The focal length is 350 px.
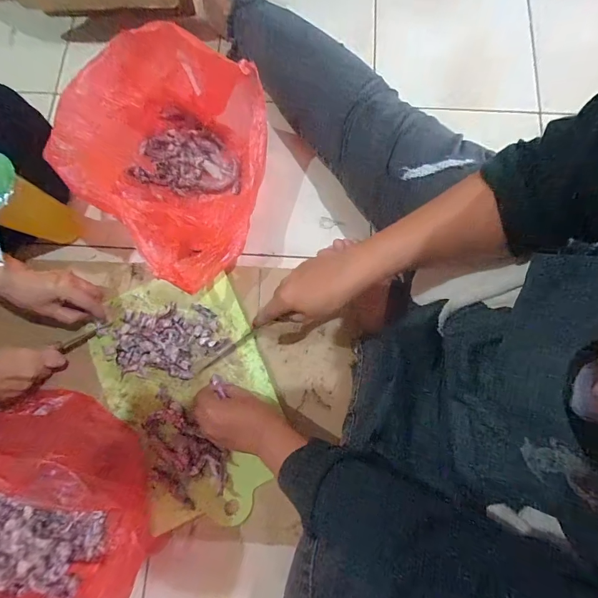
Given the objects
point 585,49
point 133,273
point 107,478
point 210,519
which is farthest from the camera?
point 585,49

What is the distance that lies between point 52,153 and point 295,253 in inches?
14.45

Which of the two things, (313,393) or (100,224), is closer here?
(313,393)

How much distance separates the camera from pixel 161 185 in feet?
2.018

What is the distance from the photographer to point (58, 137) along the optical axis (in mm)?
462

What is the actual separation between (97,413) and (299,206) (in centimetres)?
46.1

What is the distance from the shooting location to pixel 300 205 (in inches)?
24.72

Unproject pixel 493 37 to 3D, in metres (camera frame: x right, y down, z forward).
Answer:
(0.396, -0.534, 0.710)

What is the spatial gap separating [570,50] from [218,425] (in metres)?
0.996

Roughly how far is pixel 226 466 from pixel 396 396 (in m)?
0.275

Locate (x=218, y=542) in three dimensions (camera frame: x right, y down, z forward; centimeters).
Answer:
(-11.1, 33.7, 48.2)

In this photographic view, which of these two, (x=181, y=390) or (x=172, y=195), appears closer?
(x=181, y=390)

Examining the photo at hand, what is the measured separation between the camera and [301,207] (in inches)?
24.62

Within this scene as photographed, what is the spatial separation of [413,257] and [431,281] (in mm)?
77

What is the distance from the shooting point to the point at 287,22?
1.859 ft

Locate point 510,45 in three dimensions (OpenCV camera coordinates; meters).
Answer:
(0.433, -0.517, 0.711)

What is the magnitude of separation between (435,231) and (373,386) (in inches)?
8.38

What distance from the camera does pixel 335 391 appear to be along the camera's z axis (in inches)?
20.82

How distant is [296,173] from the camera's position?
0.631m

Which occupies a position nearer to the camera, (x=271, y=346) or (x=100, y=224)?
(x=271, y=346)

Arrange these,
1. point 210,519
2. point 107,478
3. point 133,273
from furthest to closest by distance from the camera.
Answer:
point 133,273, point 210,519, point 107,478

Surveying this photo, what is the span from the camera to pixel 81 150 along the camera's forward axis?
467 millimetres

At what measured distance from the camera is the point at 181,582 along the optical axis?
18.38 inches
